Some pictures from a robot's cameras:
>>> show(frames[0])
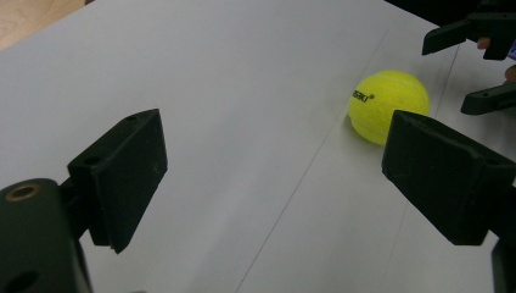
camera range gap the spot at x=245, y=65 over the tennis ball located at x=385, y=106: 7.0cm
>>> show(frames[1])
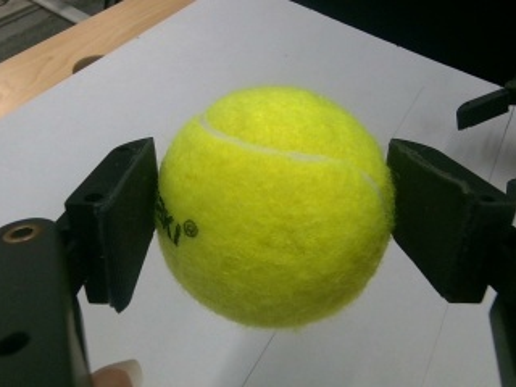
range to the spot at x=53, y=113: 31.5cm
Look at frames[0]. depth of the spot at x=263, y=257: 19.5cm
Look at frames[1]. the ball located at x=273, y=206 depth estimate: 6.6cm
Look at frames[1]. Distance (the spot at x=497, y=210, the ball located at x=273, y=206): 4.8cm
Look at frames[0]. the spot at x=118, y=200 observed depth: 7.1cm
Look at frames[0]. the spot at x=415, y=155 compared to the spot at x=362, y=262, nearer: The spot at x=415, y=155
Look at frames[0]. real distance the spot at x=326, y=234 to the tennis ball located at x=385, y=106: 11.4cm
